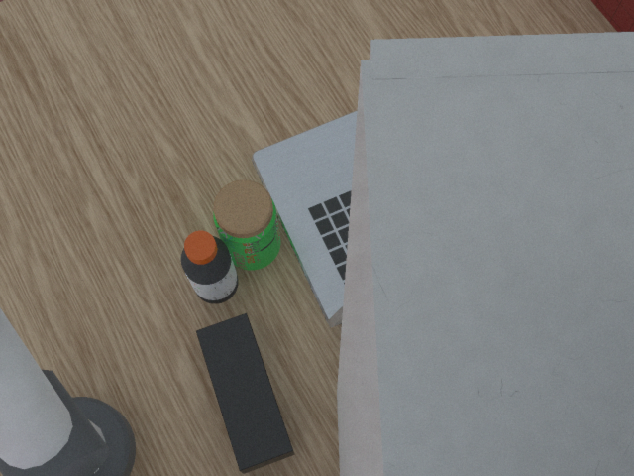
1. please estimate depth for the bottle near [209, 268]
76.2 cm
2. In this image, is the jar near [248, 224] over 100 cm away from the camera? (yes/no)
No
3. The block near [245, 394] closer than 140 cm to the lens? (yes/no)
Yes
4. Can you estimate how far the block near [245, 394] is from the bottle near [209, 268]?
13.0 cm
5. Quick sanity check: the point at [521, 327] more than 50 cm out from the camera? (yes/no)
No
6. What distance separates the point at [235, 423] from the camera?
76.5 cm
